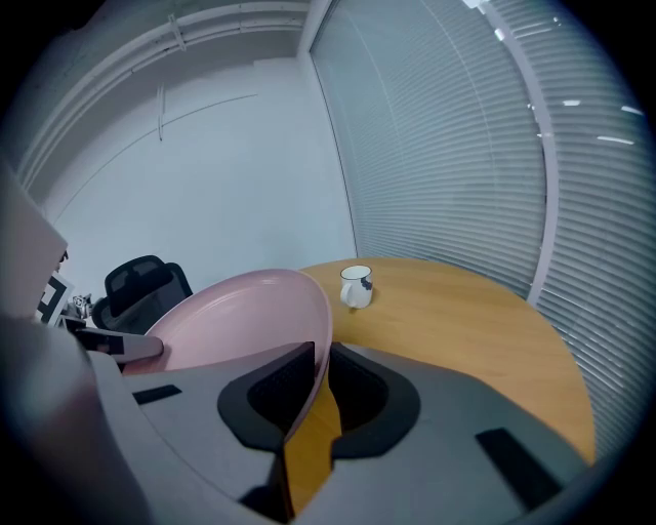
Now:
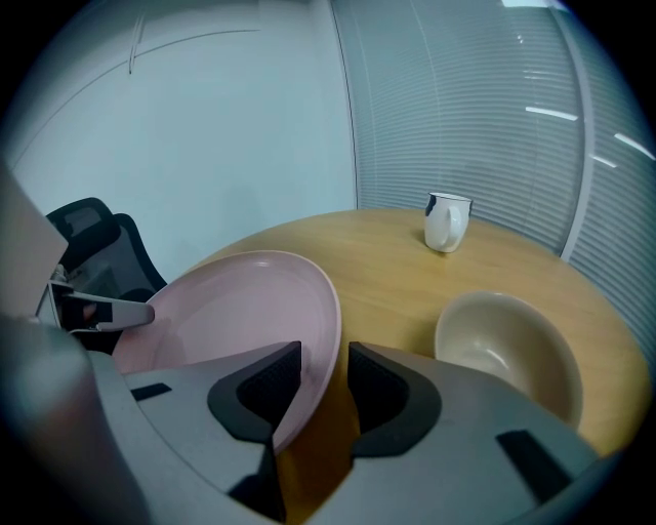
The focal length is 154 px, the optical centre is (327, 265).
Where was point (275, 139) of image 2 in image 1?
[281, 195]
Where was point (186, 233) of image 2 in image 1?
[218, 269]
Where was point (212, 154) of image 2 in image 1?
[235, 210]
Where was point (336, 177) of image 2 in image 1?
[335, 221]
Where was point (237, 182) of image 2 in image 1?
[255, 231]
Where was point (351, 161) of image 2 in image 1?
[346, 206]
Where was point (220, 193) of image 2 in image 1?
[243, 240]
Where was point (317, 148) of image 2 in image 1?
[316, 198]
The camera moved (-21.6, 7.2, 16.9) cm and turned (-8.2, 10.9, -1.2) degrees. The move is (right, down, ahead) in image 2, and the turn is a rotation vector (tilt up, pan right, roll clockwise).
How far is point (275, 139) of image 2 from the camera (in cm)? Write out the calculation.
Match in image 1: (281, 195)
Lens distortion: too large to triangulate
Depth by eye ≈ 76.2 cm
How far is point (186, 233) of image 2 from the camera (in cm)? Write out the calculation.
Match in image 1: (218, 269)
Lens distortion: too large to triangulate
Depth by eye ≈ 79.9 cm
